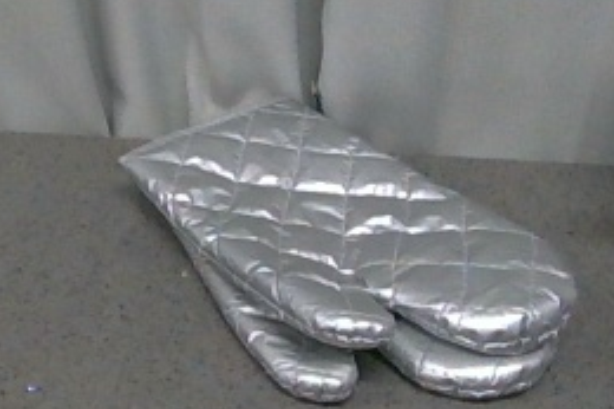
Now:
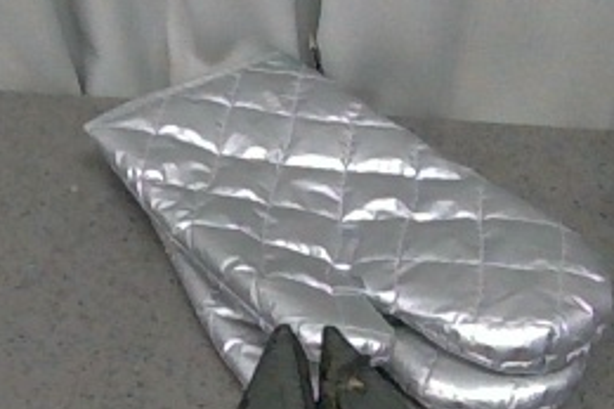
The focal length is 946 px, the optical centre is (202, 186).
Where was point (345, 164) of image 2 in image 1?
[347, 189]
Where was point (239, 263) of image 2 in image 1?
[261, 266]
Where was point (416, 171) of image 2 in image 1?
[408, 193]
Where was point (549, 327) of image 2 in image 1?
[522, 313]
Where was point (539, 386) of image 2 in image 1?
[516, 365]
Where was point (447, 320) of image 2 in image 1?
[437, 310]
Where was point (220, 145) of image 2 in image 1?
[238, 174]
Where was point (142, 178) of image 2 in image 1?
[173, 201]
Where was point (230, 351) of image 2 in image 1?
[254, 341]
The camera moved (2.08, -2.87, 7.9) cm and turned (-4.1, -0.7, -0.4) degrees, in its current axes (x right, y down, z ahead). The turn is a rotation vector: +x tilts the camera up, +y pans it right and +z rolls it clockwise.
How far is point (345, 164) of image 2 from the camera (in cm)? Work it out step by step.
Same point in image 1: (347, 189)
Lens distortion: small
Corrected for the turn = (347, 189) rotated by (4.1, 0.7, 0.4) degrees = (359, 122)
Shift in y = 122 - 164 = -42 px
Pixels from centre = 122 - 186 = -64 px
Depth = (focal length * move down - pixels from centre * move ahead) / shift = (946 * (-2.87) - (-64) * 7.9) / (-42) = (-2715.02 - (-505.6)) / (-42) = -2209.42 / (-42) = 52.6 cm
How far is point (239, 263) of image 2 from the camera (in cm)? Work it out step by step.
Same point in image 1: (261, 266)
Lens distortion: small
Corrected for the turn = (261, 266) rotated by (4.1, 0.7, 0.4) degrees = (272, 199)
Shift in y = 199 - 263 = -64 px
Pixels from centre = 199 - 186 = 13 px
Depth = (focal length * move down - pixels from centre * move ahead) / shift = (946 * (-2.87) - 13 * 7.9) / (-64) = (-2715.02 - 102.7) / (-64) = -2817.72 / (-64) = 44.0 cm
